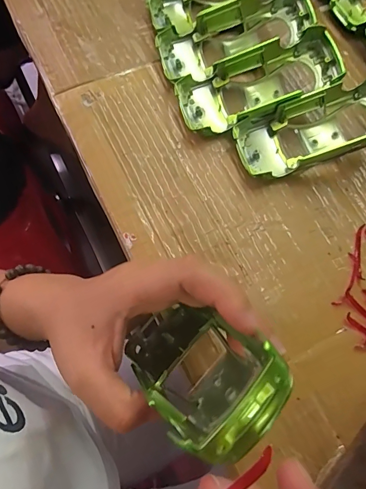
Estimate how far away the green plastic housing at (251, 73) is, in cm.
30.3
